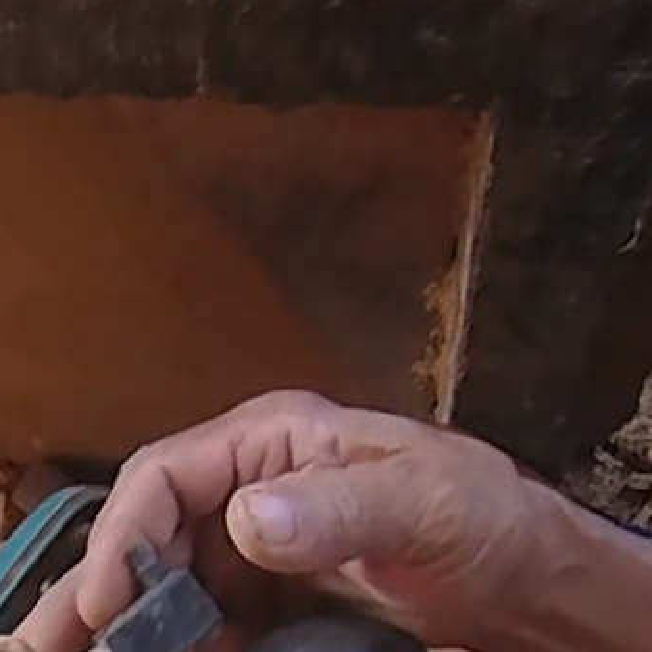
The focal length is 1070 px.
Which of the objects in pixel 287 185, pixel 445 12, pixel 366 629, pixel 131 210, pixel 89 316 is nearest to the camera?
pixel 366 629

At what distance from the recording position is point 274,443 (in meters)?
0.316

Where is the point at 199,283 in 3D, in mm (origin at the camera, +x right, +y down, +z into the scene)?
(-80, -27, 671)

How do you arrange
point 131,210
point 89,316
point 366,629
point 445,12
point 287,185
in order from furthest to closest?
point 89,316 > point 131,210 > point 287,185 > point 445,12 > point 366,629

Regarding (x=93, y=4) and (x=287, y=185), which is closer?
(x=93, y=4)

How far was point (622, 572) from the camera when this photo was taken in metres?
0.365

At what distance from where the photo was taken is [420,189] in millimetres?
484

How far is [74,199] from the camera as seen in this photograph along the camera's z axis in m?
0.626

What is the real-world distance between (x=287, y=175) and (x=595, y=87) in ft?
0.487

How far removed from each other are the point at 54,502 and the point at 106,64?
0.161 m

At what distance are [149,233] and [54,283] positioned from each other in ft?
0.285

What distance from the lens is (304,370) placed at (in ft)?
2.390

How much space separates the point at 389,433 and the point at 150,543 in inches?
3.00

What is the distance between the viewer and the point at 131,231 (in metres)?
0.644

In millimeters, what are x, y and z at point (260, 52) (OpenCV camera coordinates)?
(-24, -97, 379)

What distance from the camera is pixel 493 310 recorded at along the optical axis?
1.581ft

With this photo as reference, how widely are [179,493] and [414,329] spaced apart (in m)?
0.257

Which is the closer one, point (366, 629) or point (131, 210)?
point (366, 629)

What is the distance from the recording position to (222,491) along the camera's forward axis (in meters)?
0.311

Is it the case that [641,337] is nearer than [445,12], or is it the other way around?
[445,12]

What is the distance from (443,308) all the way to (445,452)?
0.733 ft

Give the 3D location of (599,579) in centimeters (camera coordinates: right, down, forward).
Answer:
(8.9, 8.3, 36.0)

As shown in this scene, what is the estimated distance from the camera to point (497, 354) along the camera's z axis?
505 millimetres
